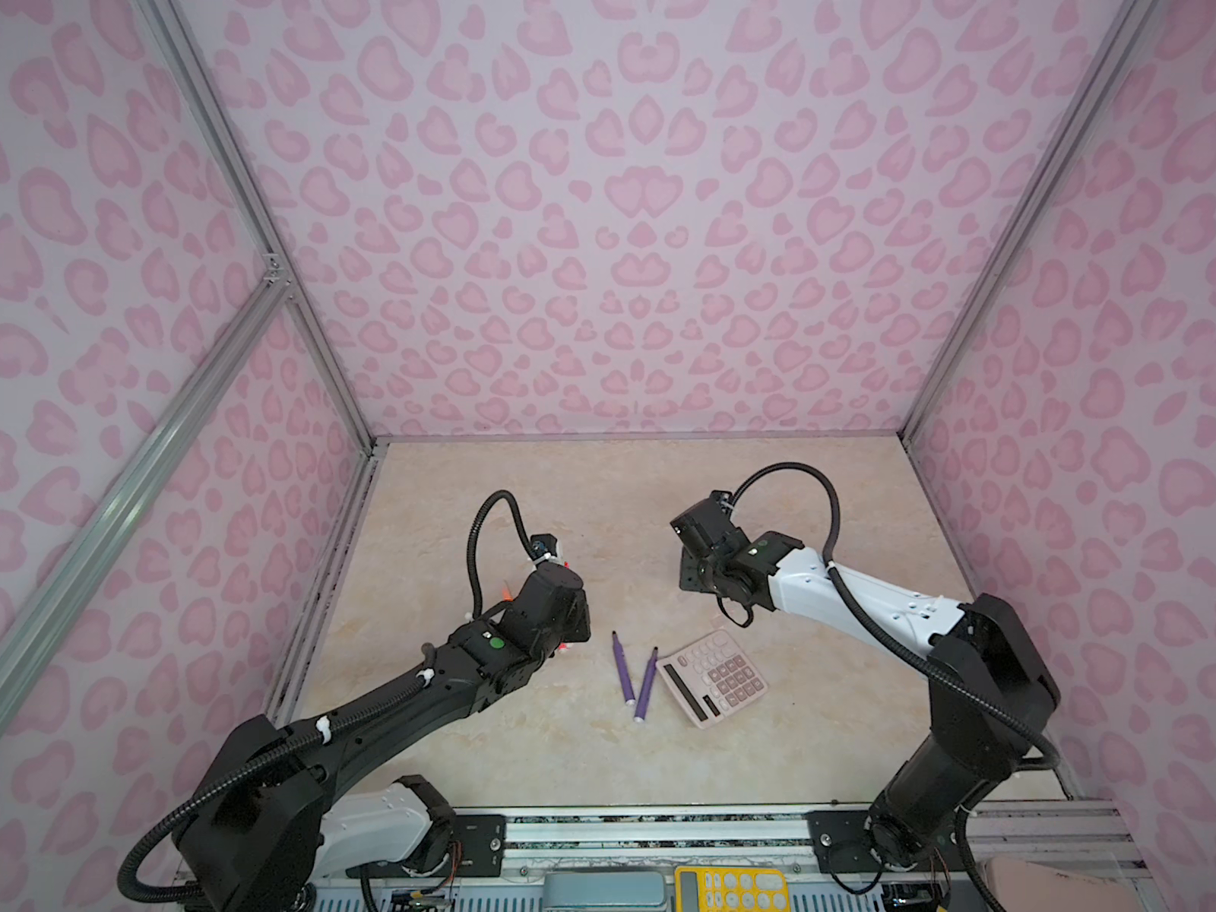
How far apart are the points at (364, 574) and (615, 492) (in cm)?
49.2
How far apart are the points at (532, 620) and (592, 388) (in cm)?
64.5
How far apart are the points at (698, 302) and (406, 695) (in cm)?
81.2
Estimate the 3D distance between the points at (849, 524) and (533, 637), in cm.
71.9
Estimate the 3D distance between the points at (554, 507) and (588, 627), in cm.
40.0
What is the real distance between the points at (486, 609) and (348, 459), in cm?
73.4
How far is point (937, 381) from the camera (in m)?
1.134
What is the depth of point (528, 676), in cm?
62.9
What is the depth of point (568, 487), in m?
1.153
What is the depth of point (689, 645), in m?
0.914
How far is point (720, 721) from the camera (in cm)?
83.3
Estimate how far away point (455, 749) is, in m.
0.837
